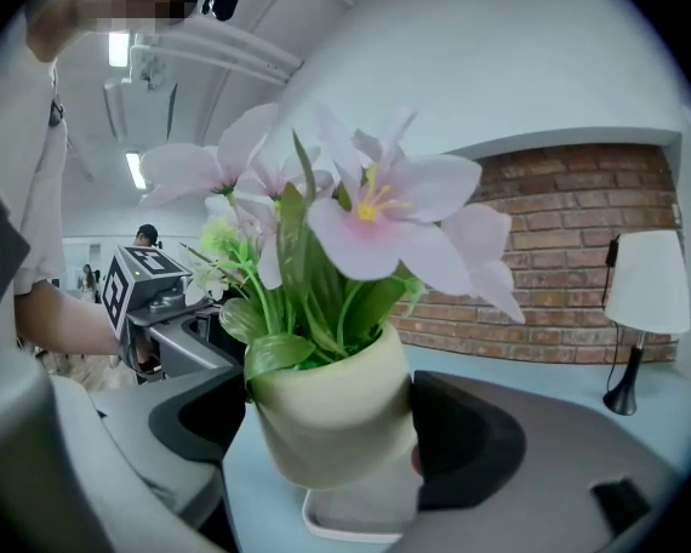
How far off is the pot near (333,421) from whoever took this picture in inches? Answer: 2.3 inches
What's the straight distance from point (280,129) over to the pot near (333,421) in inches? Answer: 65.5 inches
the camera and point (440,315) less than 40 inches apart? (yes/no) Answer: Yes
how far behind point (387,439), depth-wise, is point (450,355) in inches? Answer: 20.3 inches
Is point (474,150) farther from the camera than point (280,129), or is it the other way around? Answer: Point (280,129)
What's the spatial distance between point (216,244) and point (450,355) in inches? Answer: 28.7 inches
